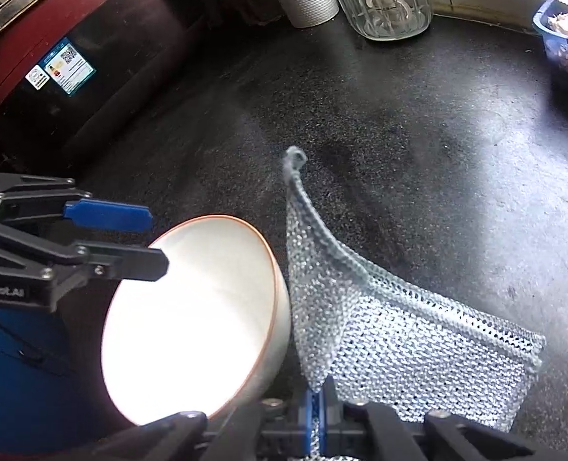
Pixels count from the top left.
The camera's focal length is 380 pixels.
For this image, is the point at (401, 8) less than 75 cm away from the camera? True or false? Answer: true
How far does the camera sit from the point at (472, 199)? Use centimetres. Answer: about 20.9 cm
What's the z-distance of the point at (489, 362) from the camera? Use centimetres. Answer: about 13.5 cm
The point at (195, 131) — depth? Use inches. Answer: about 15.6 in
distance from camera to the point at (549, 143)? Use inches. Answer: about 8.1 in
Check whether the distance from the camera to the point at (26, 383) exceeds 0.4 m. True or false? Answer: true
